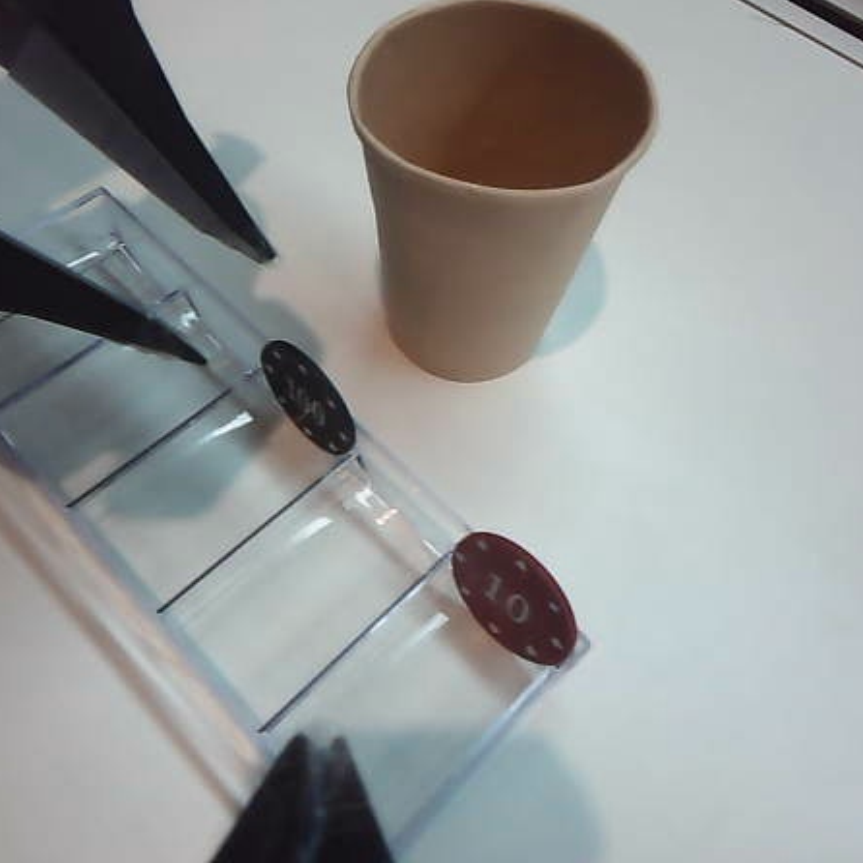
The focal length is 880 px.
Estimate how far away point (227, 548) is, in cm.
24.9
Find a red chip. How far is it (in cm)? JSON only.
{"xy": [515, 600], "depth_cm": 22.0}
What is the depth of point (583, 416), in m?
0.28
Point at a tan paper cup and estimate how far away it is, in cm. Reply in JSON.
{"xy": [502, 113], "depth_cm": 26.1}
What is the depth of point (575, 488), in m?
0.26
